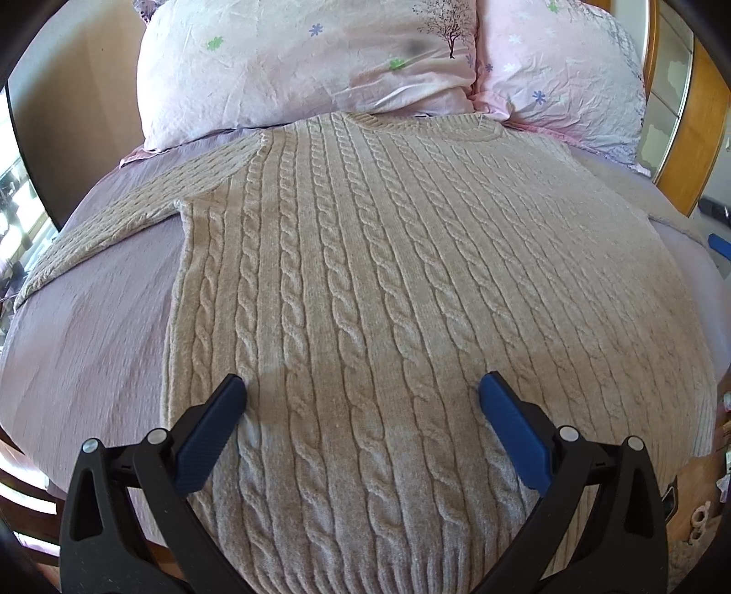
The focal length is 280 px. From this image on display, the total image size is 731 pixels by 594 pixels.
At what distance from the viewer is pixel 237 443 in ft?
0.32

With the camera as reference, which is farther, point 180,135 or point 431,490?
point 180,135

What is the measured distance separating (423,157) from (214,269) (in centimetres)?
20.2

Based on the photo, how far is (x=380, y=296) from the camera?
141 mm

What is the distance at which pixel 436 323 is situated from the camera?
0.13 m

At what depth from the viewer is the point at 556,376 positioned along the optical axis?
0.367 feet

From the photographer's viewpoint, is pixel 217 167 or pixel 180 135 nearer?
pixel 217 167

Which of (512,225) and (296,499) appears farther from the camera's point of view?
(512,225)

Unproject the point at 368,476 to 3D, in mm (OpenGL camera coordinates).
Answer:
(2, -67, -91)

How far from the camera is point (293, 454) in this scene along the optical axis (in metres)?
0.10

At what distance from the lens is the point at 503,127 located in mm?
299

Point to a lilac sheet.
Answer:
[92, 329]

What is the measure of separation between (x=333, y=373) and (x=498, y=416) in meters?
0.07

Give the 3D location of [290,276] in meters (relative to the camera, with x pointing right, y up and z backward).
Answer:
(-0.039, 0.012, -0.148)

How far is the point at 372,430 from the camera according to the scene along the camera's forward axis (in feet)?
0.34

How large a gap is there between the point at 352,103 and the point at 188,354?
0.34 m

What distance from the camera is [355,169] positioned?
0.22 meters

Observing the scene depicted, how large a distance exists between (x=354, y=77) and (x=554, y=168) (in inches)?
10.40

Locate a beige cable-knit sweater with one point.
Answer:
(389, 273)
